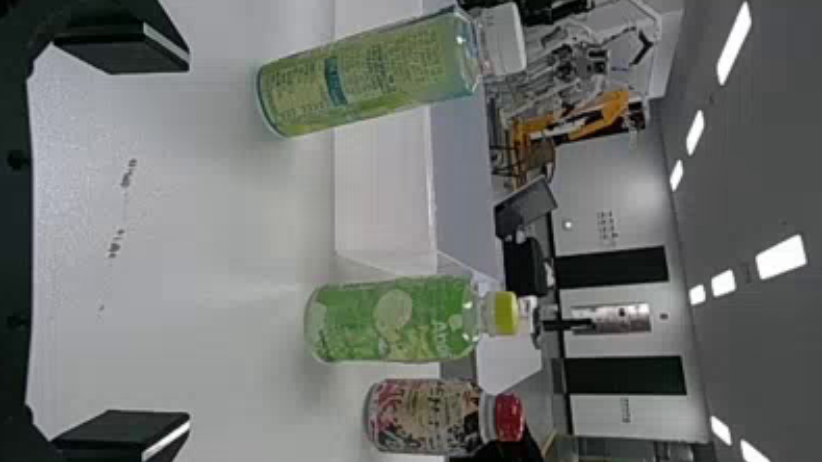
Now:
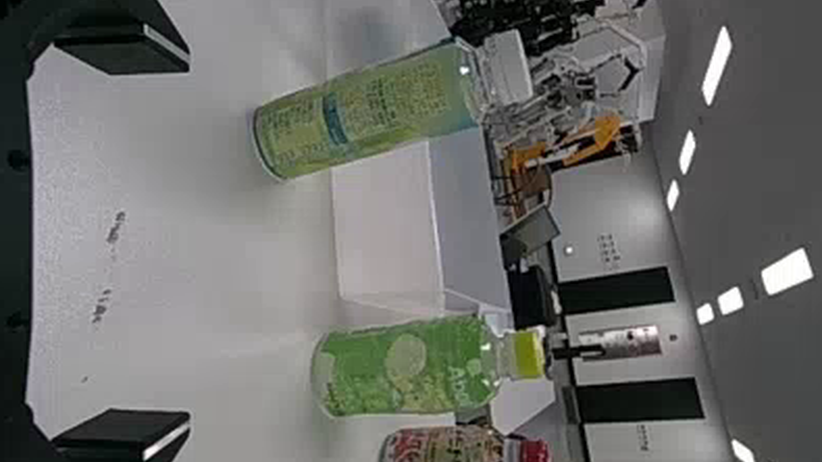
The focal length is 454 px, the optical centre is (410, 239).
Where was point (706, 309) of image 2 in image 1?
[698, 290]
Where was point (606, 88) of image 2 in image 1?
[618, 61]
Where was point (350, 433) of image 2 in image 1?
[340, 380]
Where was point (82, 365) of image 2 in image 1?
[98, 295]
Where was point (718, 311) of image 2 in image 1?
[710, 292]
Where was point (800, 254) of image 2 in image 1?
[796, 241]
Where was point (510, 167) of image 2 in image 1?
[515, 138]
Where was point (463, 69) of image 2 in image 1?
[459, 39]
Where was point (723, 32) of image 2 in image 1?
[744, 7]
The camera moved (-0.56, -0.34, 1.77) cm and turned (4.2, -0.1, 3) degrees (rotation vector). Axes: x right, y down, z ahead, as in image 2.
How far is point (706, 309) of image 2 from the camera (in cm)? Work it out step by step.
Match in image 1: (698, 290)
Lens distortion: small
Corrected for the turn = (698, 290) rotated by (-4.2, 0.1, -3) degrees = (705, 309)
Shift in x = 705 - 706 = -1 px, too small to triangulate
Depth by eye ≈ 673.0 cm
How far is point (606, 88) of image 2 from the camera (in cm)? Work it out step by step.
Match in image 1: (618, 61)
Lens distortion: small
Corrected for the turn = (618, 61) rotated by (-4.2, 0.1, -3) degrees = (605, 88)
Shift in x = 605 - 606 = -1 px, too small to triangulate
Depth by eye ≈ 396.6 cm
